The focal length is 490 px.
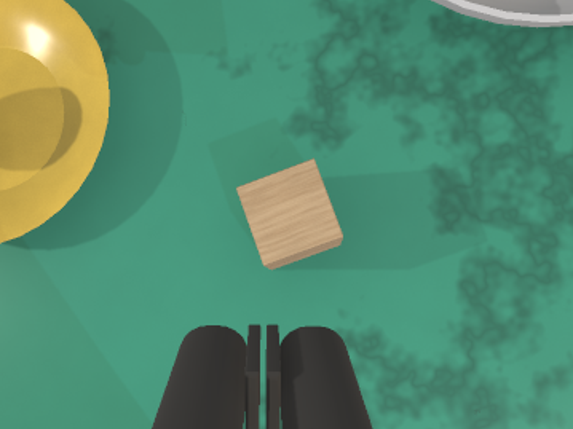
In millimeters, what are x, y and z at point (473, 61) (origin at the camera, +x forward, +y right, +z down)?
(256, 92, -75)

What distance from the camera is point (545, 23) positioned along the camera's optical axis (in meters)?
0.211

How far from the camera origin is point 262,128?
25.8 cm

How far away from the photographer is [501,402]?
22.7cm

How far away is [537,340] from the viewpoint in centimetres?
23.1

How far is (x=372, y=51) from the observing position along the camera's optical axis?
0.261 m

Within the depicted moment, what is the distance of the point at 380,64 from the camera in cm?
25.9

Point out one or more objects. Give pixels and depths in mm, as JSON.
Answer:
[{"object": "plate", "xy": [26, 96], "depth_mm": 266}, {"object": "block", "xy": [291, 214], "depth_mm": 212}]

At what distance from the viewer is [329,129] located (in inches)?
10.05

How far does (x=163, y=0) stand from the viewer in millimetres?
274

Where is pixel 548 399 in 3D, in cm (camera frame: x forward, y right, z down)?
(22.6, 12.1, 8.6)
